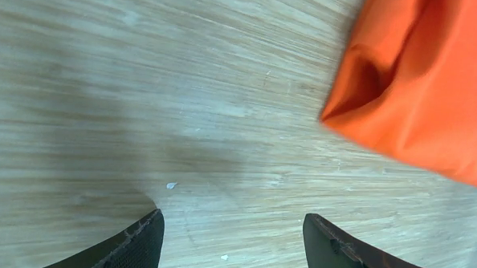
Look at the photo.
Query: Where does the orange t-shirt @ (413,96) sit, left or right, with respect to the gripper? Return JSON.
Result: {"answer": "right"}
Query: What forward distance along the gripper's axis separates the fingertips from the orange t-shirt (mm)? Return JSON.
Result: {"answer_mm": 62}
